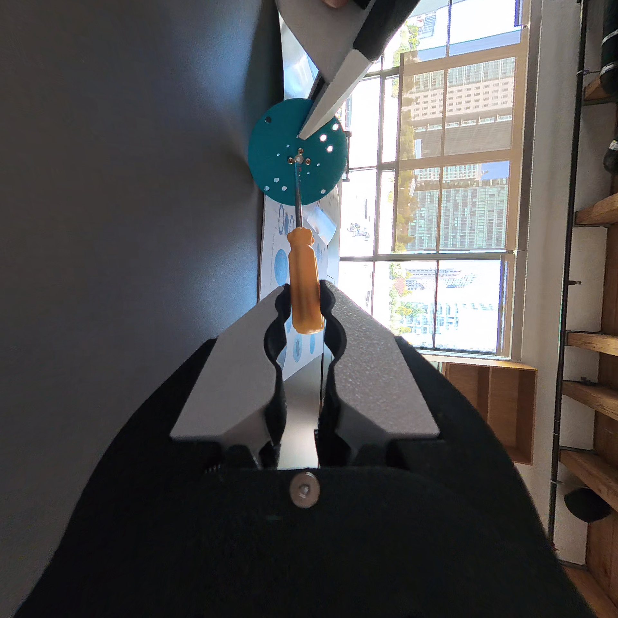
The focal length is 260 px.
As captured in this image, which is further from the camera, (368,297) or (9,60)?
(368,297)

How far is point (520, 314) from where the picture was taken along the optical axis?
9.403ft

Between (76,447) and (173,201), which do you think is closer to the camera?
(76,447)

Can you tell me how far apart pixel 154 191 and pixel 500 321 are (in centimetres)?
370.7

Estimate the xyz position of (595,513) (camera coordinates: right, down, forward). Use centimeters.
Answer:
(260.4, 186.3, 235.8)

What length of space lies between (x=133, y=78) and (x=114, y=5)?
0.89 inches

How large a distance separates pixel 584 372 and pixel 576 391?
32.3cm

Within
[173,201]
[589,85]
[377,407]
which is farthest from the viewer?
[589,85]

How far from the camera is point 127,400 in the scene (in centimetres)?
11.5

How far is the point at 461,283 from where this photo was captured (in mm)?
3261

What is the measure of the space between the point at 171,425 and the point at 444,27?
16.670ft

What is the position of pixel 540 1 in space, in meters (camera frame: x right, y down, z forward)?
(2.457, -3.264, 2.754)

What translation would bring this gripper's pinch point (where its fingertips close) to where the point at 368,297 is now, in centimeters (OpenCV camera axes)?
(83.2, -15.0, 345.5)

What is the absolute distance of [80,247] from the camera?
3.72 inches

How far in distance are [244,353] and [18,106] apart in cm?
9.9

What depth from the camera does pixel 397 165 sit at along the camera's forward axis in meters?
3.421

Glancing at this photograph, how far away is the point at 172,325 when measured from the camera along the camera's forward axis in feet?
0.451

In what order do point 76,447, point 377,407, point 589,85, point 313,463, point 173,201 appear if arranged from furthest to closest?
point 589,85 → point 313,463 → point 173,201 → point 76,447 → point 377,407

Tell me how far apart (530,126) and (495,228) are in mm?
1063

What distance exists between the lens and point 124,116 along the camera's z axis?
107 mm

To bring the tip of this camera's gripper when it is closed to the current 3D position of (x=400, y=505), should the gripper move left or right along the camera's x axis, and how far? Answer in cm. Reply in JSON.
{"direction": "right", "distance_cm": 1.9}

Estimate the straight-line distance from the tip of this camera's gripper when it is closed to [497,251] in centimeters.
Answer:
376.5

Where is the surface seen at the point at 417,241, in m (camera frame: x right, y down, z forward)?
(1.427, -0.886, 3.405)

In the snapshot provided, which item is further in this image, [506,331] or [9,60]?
[506,331]

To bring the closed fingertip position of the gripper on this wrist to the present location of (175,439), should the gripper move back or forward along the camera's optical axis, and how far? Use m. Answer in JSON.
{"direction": "back", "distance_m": 0.090}

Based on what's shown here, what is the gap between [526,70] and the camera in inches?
114.52

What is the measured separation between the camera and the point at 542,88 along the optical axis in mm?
2753
